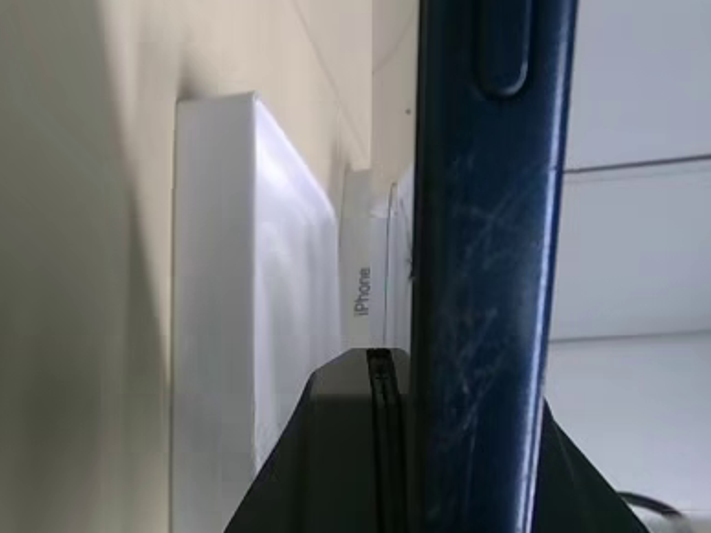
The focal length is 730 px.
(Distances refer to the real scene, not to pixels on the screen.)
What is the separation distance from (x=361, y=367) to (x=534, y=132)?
37 millimetres

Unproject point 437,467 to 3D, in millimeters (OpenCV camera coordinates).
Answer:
(6, 16, 57)

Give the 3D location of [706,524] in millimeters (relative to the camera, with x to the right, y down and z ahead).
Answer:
(90, 66, 182)

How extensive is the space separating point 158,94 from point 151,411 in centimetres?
9.0

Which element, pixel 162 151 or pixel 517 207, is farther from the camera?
pixel 162 151

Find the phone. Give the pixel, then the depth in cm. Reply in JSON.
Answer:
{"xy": [486, 195], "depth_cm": 5.7}

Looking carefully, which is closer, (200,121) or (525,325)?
(525,325)

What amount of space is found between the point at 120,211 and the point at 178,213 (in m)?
0.028

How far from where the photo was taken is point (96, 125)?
17.0 cm

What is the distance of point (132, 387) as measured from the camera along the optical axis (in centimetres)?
17.4

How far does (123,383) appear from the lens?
0.170 metres

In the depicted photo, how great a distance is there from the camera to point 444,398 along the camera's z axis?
0.057 meters

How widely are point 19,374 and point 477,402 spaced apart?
10.1 centimetres

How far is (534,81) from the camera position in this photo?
5.7 cm

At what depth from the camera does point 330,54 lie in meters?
0.484

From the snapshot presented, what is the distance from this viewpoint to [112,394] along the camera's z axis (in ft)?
0.539

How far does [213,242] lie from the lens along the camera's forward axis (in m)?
0.201
